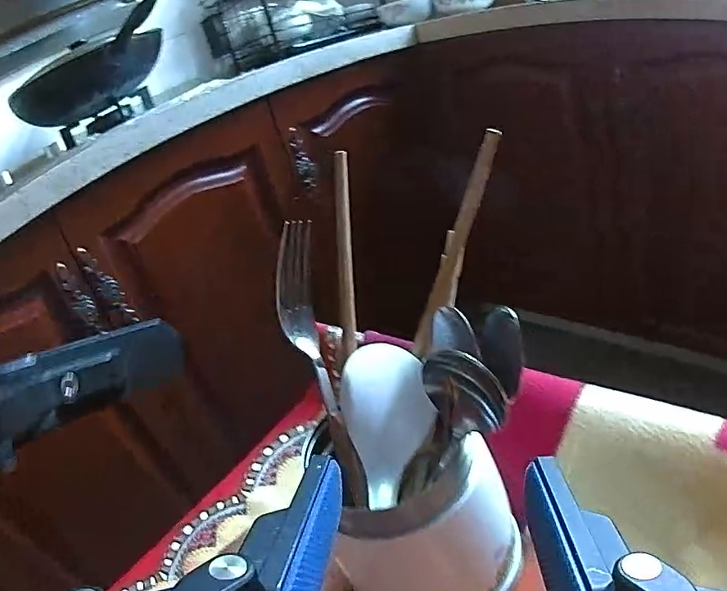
Tell me the distance between the camera and the spot at column 715, row 271.
Answer: The range from the camera to the spot at column 715, row 271 is 77.5 cm.
Tell me the distance between the camera and the spot at column 636, row 355.
Answer: The range from the camera to the spot at column 636, row 355 is 100.7 cm.
Tell me the distance between the camera and the spot at column 425, row 388.
Answer: The range from the camera to the spot at column 425, row 388 is 20.0 cm.
Tell me the distance between the camera and the spot at column 233, row 276.
Answer: The range from the camera to the spot at column 233, row 276 is 81.7 cm.
Tell me the distance between the camera and the spot at column 709, row 525.
Answer: The range from the camera to the spot at column 709, row 525 is 21.2 cm.
Tell me the distance between the camera and the spot at column 572, row 91.
Answer: The range from the camera to the spot at column 572, row 91 is 80.7 cm.
